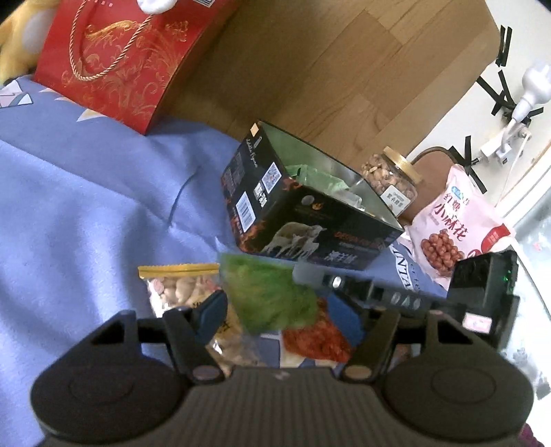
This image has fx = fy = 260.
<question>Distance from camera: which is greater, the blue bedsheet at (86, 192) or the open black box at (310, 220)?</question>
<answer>the open black box</answer>
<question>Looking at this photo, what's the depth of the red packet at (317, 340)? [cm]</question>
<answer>roughly 20 cm</answer>
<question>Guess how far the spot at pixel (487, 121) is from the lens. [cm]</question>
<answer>roughly 39 cm</answer>
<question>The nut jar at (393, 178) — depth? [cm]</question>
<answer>roughly 38 cm</answer>
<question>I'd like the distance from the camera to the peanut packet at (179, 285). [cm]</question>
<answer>roughly 15 cm</answer>
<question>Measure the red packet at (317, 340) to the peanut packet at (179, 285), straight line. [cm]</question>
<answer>roughly 12 cm</answer>
